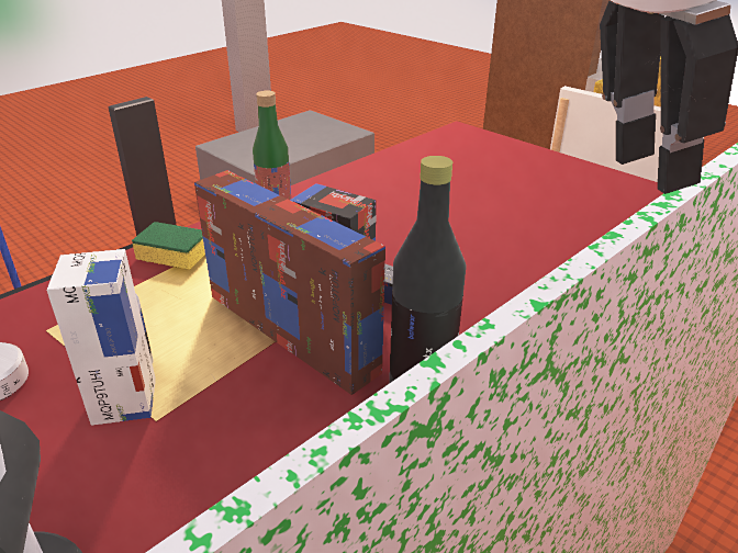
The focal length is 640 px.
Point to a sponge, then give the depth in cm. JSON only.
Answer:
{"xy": [169, 245], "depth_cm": 99.0}

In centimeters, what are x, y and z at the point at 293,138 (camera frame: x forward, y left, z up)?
(280.8, 33.5, 61.1)

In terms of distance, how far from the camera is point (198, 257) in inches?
39.92

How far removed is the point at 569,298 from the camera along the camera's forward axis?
1.474 ft

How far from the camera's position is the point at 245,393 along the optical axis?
770mm

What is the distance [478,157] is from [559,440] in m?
0.909

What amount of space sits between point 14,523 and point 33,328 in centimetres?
50.4

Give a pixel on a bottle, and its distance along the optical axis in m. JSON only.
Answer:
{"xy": [270, 148], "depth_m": 1.037}

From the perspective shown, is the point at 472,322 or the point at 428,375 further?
the point at 472,322

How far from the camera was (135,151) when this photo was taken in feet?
6.604

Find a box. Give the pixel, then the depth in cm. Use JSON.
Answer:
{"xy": [295, 277], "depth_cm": 74.9}

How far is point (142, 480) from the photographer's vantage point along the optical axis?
2.164ft

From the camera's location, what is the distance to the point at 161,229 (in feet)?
3.384

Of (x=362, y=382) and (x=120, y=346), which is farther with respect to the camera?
(x=362, y=382)

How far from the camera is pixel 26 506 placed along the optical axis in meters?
0.454

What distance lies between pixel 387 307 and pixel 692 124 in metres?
0.573

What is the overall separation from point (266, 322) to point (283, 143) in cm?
34.9

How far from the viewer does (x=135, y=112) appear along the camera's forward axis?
77.18 inches

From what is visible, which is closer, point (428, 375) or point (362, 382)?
point (428, 375)

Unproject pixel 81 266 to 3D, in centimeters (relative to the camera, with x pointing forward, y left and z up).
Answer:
(65.1, 30.0, 1.1)
